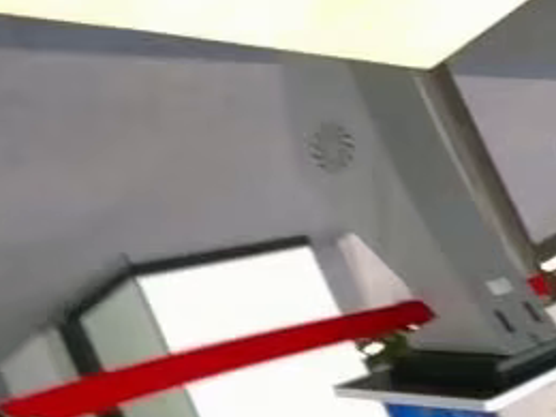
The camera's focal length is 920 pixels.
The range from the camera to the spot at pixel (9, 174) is 103.5 in.
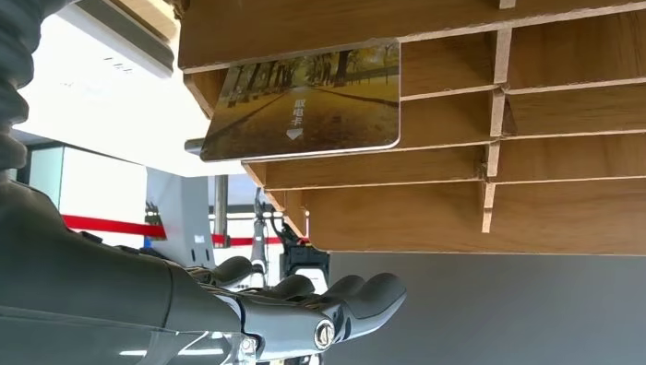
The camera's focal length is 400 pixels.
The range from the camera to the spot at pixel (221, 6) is 5.1 in.
